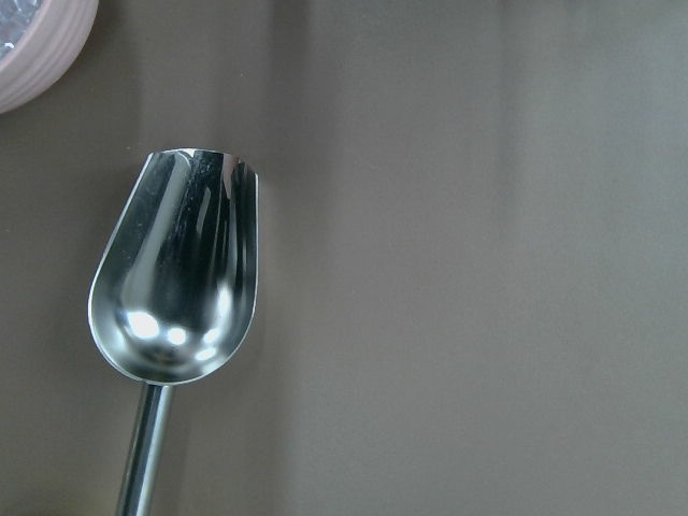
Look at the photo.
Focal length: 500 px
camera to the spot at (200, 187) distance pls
31.2 cm
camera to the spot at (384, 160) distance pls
32.7 cm
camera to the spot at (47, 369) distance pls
33.5 cm
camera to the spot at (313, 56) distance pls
32.5 cm
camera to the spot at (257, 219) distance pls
31.8 cm
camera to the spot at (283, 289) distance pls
33.1 cm
